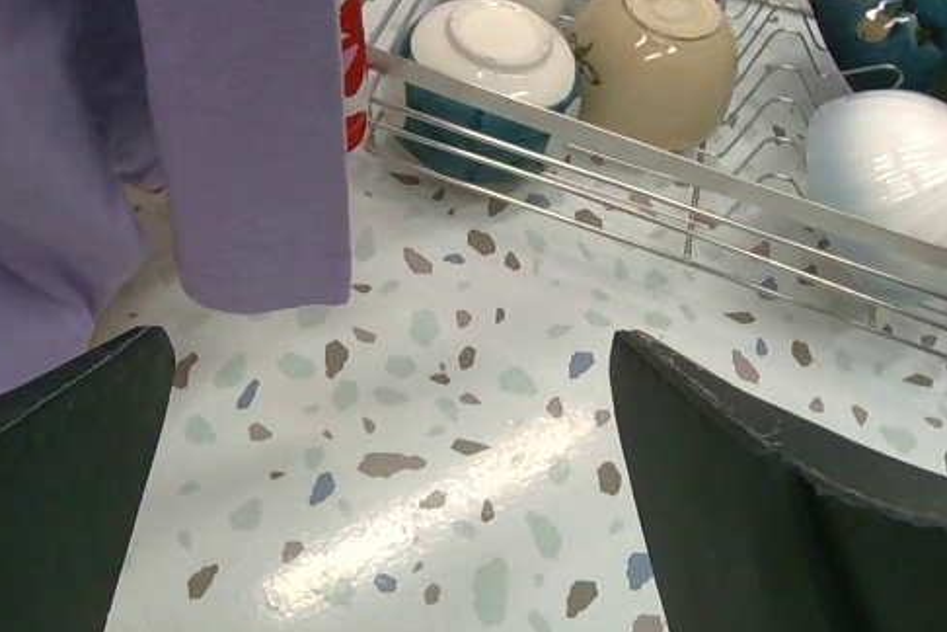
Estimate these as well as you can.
[request] Would the dark blue patterned bowl near <907, 8> be cut away before the middle if you cropped the photo bit by bit from its right side?
[reply] yes
[request] To move the beige bowl near <649, 39> closer to the middle of the picture, which way would it have to go, left or right?
[reply] left
[request] Would taping a card over the left half of the image leave the beige bowl near <649, 39> mostly uncovered?
[reply] yes
